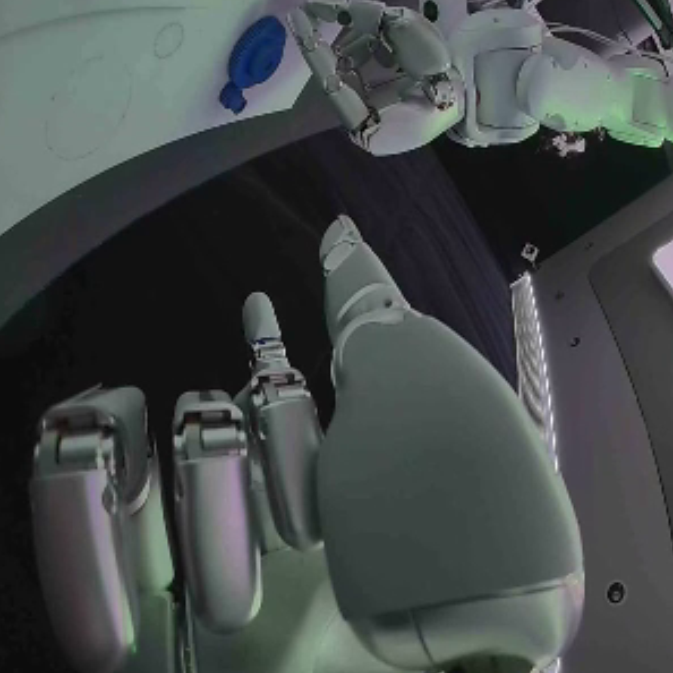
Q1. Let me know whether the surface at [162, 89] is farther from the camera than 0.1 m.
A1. yes

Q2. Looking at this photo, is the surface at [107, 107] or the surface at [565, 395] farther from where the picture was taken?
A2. the surface at [565, 395]

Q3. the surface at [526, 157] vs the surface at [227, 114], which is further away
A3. the surface at [526, 157]

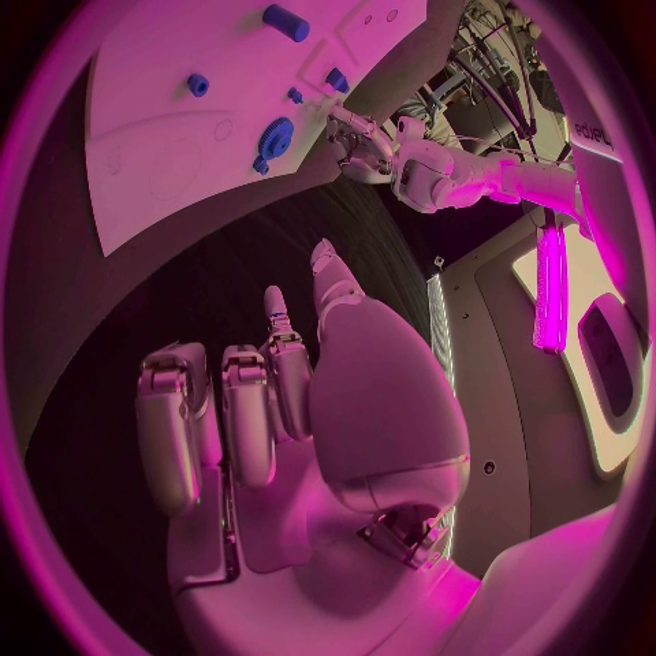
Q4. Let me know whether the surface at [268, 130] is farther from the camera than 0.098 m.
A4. yes

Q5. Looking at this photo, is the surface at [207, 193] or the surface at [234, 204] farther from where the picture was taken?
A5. the surface at [234, 204]

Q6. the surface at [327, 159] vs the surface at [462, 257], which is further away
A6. the surface at [462, 257]

